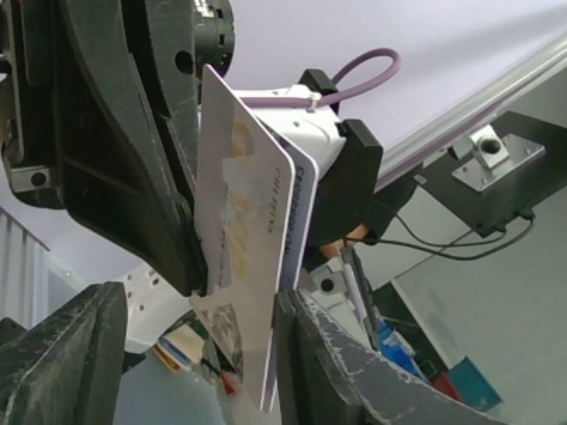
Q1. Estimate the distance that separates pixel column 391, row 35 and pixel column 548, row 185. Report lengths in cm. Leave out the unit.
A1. 31.0

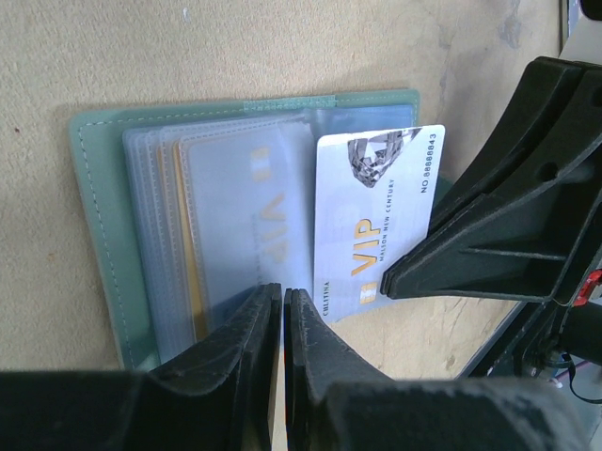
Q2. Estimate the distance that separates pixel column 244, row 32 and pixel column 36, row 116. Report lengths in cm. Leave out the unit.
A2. 7.2

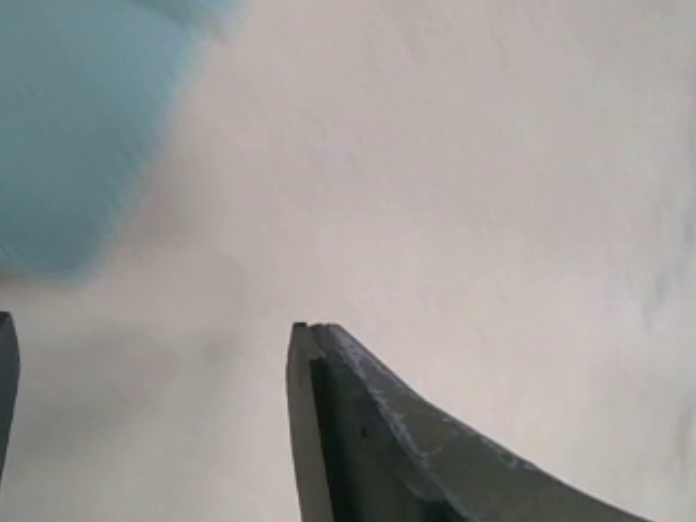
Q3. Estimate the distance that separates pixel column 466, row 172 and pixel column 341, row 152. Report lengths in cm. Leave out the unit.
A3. 4.1

